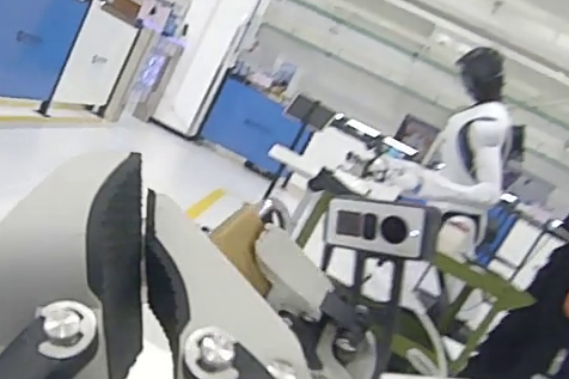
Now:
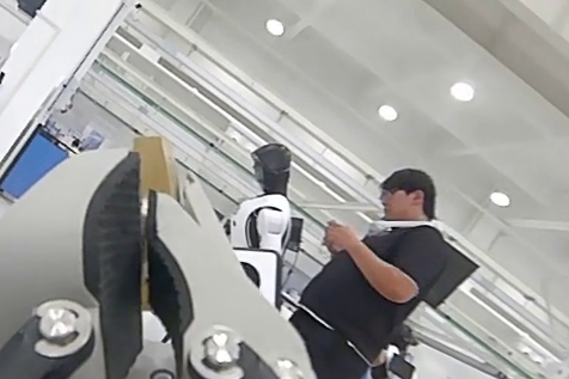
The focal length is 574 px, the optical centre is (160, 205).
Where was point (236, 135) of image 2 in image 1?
[444, 38]
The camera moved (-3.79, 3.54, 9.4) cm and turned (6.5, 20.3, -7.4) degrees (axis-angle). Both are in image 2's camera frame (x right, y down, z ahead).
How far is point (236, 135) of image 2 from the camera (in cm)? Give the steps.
Same point in image 1: (444, 38)
Lens distortion: small
Corrected for the turn = (444, 38) rotated by (-6.5, -20.3, 7.4) degrees = (230, 141)
Parallax in x = 230 - 236 = -6 px, too small to triangulate
Depth ~ 667.2 cm
